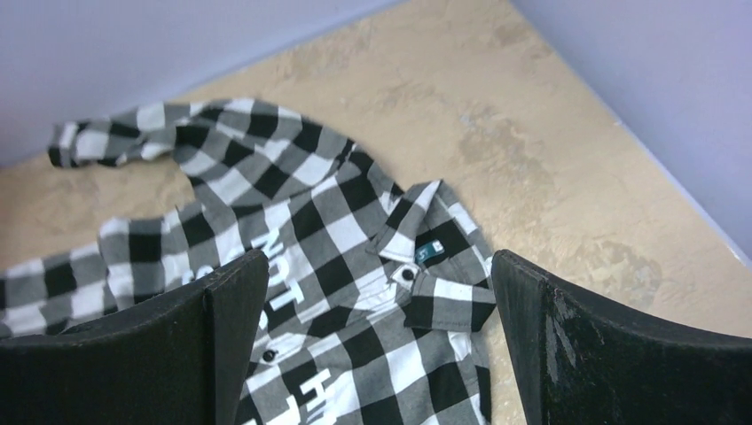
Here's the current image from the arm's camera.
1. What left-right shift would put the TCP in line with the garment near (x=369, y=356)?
Left 1.2 centimetres
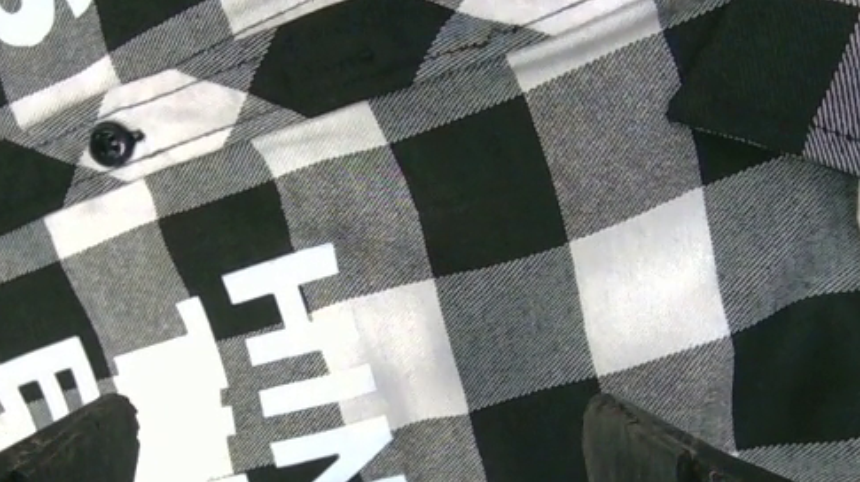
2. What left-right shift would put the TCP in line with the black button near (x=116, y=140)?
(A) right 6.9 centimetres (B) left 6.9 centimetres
(B) left 6.9 centimetres
